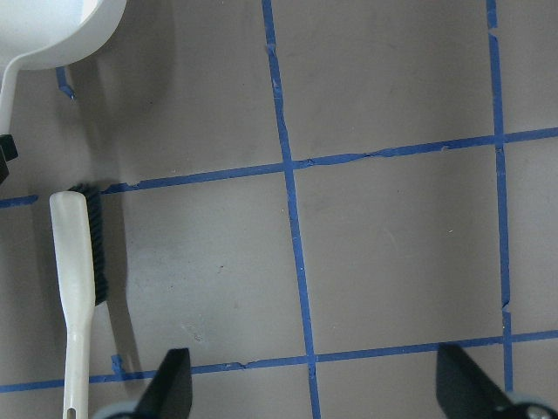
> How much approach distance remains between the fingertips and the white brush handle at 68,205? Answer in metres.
0.271 m
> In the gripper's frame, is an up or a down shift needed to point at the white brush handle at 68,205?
up
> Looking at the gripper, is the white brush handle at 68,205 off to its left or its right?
left
